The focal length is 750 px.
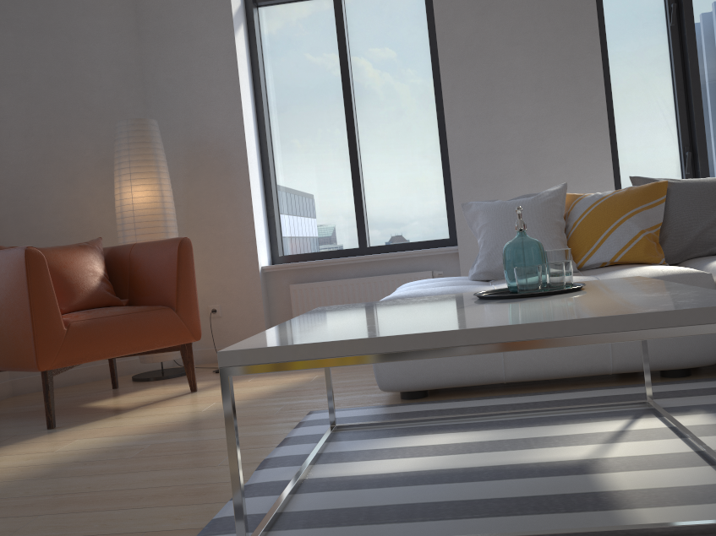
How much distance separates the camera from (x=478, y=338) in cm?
147

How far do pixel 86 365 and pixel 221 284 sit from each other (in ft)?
3.13

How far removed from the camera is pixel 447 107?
4.72 meters

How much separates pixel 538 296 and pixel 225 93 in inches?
134

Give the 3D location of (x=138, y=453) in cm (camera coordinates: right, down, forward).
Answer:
(-77, 65, 265)

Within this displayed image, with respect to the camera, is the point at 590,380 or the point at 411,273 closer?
the point at 590,380

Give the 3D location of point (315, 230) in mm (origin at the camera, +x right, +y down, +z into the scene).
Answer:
(-299, -265, 5337)

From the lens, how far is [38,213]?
4.56 meters

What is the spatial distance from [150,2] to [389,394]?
325 cm

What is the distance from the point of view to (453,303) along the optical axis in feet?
7.02

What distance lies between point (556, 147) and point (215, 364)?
258 cm

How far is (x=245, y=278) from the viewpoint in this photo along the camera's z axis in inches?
194

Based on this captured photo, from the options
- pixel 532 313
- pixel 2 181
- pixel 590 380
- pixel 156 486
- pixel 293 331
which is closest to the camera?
pixel 532 313

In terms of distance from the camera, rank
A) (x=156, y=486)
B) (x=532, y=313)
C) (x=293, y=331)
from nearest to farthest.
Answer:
(x=532, y=313), (x=293, y=331), (x=156, y=486)

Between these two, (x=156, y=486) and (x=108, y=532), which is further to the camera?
(x=156, y=486)

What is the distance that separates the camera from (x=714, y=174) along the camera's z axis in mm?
4946

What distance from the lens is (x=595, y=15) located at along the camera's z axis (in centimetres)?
458

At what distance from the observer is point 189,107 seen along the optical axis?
4954 mm

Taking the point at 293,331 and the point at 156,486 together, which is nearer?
the point at 293,331

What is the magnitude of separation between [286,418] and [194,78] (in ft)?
9.21

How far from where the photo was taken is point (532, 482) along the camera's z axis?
72.0 inches

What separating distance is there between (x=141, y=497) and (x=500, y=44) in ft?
11.8

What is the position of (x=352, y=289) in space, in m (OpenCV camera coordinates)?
(-0.03, 0.14, 4.88)
